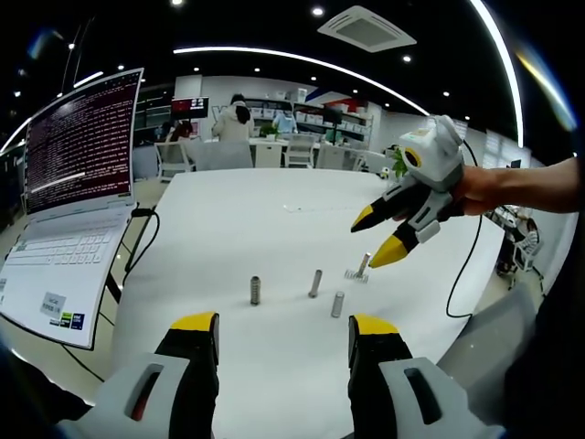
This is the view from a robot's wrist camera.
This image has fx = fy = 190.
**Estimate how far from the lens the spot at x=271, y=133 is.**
346.4 centimeters from the camera.

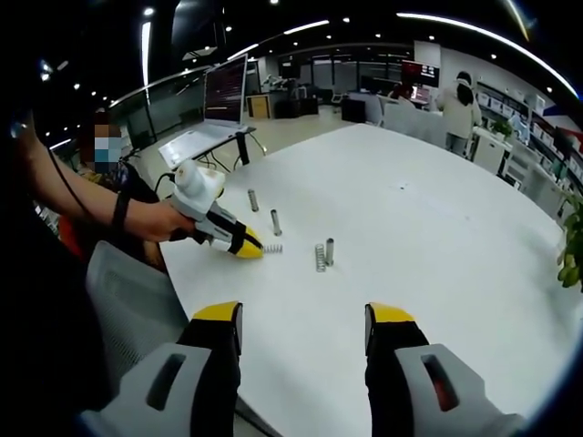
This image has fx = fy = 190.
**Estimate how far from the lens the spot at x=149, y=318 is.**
20.6 centimeters from the camera.

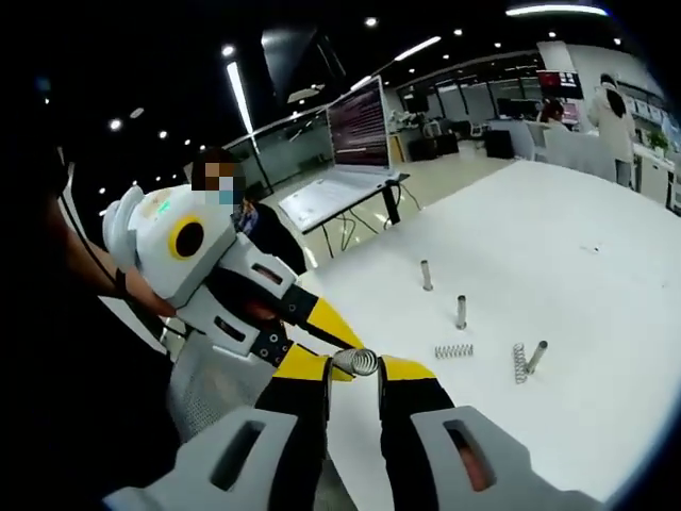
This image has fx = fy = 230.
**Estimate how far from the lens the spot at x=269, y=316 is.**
16.1 centimeters from the camera.

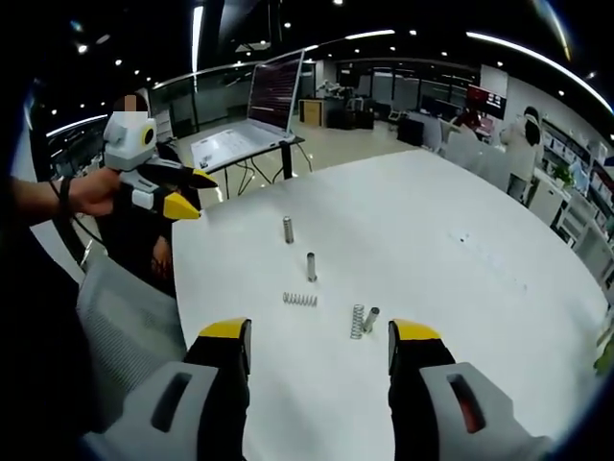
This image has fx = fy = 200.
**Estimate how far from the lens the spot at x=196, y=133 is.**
460.9 centimeters from the camera.

